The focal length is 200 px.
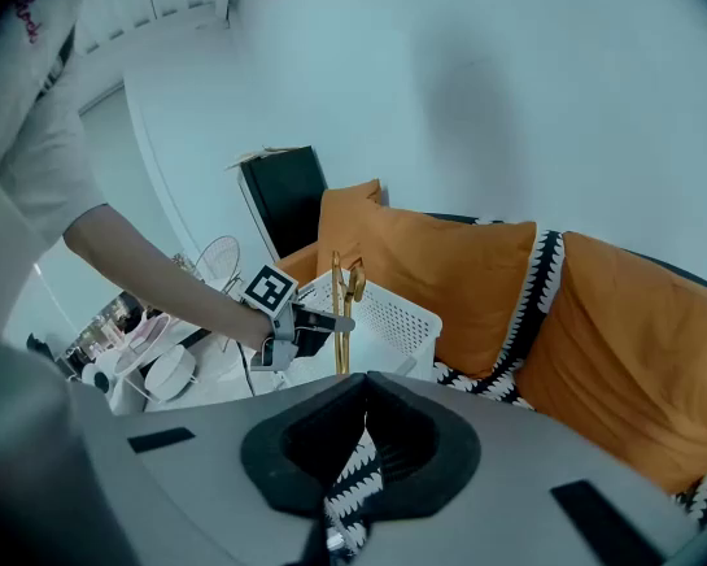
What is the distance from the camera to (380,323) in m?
0.520

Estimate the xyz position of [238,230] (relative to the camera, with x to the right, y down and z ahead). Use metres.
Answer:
(-0.984, -0.434, 1.522)

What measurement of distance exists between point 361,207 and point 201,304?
0.537 meters

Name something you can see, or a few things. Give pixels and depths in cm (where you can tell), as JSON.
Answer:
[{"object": "hanger", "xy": [341, 288]}, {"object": "basket", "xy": [397, 313], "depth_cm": 42.0}]

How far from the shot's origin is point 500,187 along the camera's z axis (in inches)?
13.55

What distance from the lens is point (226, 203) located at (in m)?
1.404

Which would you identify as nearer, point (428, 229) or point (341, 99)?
point (428, 229)

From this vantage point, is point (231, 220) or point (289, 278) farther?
point (231, 220)

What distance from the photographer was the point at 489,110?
0.264m

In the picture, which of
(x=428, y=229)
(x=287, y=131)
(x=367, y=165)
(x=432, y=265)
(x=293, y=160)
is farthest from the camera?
(x=287, y=131)

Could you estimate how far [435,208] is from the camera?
0.539 m

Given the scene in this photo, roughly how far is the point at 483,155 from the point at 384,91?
360mm

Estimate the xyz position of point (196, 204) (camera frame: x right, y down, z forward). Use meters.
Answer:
(-1.273, -0.610, 1.298)

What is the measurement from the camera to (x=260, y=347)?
0.283 meters

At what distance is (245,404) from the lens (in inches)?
2.81

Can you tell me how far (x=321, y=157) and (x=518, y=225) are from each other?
38.69 inches

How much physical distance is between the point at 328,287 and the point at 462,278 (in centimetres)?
35.5

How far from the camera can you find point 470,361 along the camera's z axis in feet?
1.263
